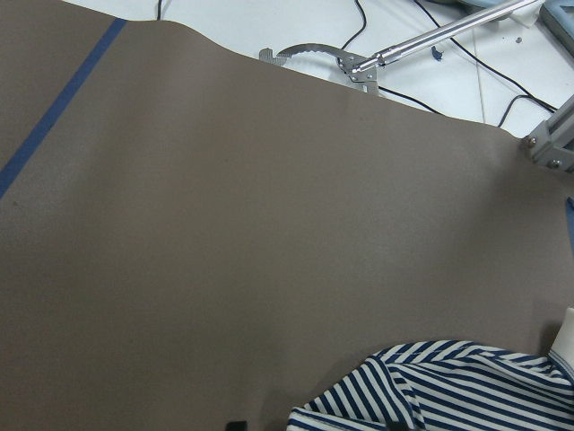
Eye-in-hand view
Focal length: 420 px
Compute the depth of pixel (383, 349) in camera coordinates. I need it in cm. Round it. About 25 cm.
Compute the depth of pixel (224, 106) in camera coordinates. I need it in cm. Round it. About 32 cm.
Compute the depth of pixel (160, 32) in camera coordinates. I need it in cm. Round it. About 35 cm.
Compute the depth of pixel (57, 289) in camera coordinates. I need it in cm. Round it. About 22 cm.
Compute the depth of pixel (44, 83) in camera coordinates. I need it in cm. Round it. About 29 cm.
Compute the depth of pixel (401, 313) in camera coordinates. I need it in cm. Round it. About 26 cm.
